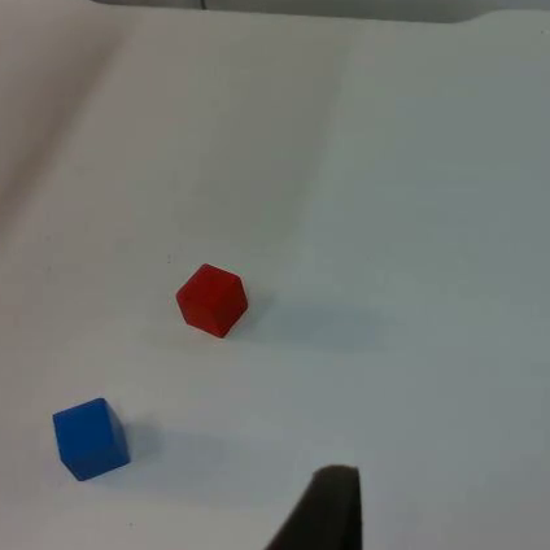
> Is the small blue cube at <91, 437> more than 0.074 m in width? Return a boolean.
false
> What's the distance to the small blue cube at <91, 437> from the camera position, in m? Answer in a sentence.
The small blue cube at <91, 437> has a depth from the camera of 0.416 m.
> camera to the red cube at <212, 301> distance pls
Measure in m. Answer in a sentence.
The camera sees the red cube at <212, 301> at a depth of 0.477 m.
